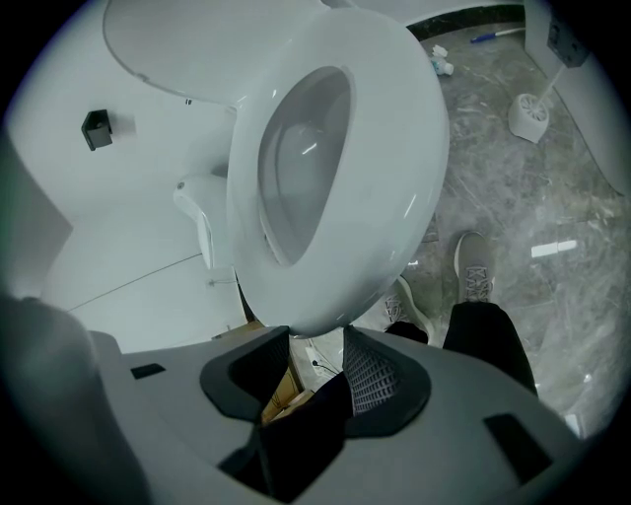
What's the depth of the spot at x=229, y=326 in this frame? 1.439m
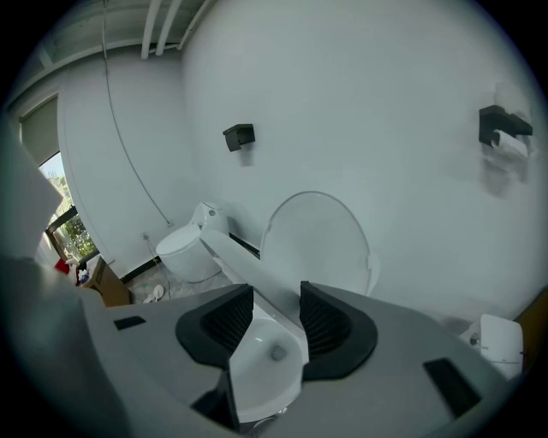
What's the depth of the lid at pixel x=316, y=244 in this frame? 0.297m
